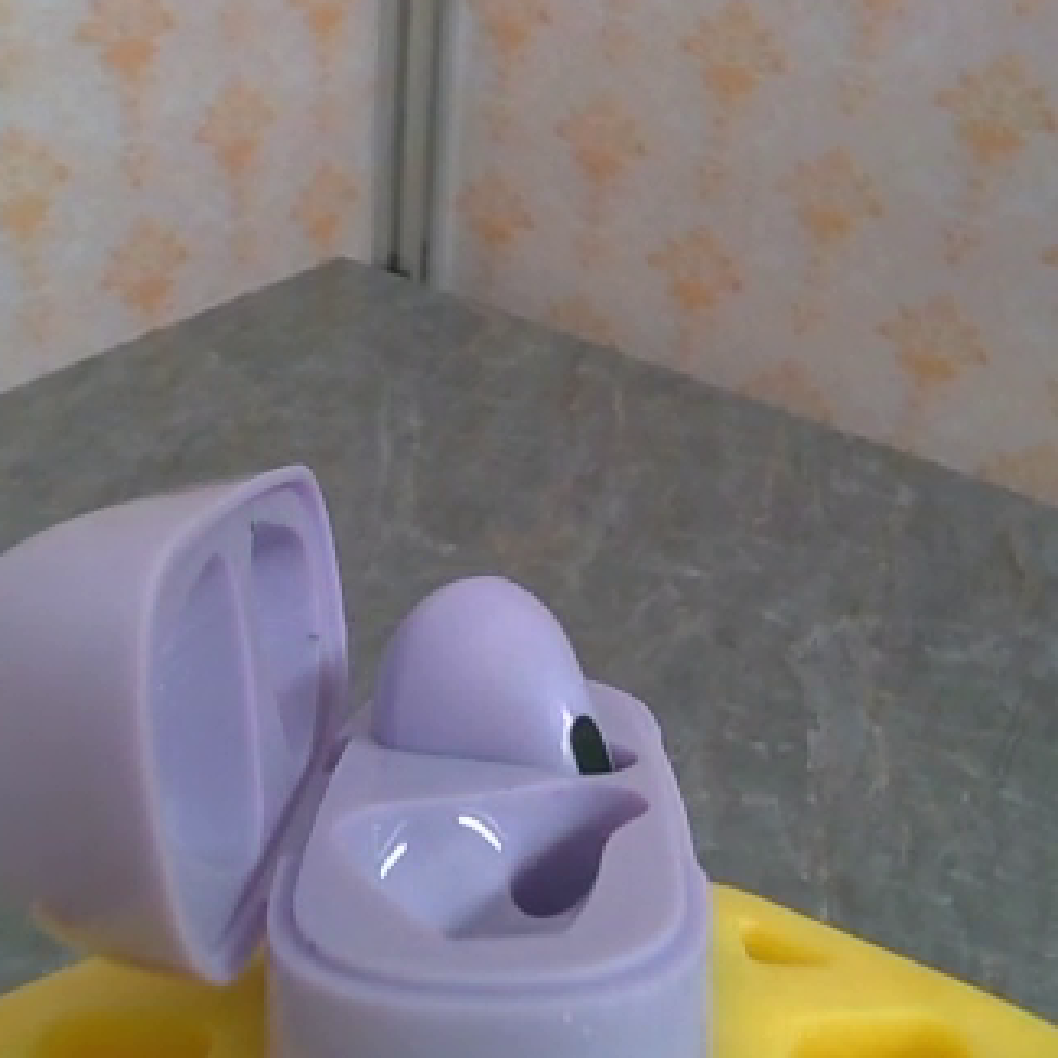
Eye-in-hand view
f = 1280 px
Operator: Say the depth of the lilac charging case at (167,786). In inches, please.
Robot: Around 2.3 inches.
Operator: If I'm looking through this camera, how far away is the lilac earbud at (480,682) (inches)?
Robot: It's 2.9 inches away.
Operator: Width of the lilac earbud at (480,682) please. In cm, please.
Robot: 1.2 centimetres
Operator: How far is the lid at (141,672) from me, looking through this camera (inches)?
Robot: Approximately 2.2 inches.
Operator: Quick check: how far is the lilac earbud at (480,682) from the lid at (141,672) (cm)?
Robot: Looks like 2.4 centimetres.
